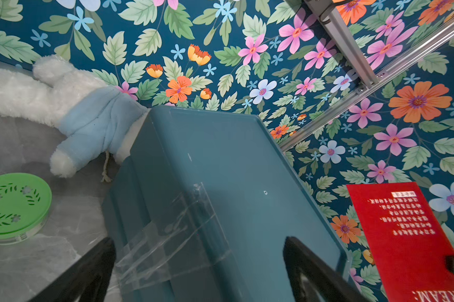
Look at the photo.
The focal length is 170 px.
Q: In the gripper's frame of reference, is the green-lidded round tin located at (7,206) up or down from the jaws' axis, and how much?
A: down by 5 cm
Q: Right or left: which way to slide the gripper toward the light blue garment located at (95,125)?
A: left
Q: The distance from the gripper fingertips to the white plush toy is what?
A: 29 cm
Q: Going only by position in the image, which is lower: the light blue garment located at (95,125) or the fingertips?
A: the fingertips
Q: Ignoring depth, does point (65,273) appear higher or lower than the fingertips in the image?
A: lower
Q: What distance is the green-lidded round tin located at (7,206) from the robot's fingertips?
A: 24 cm
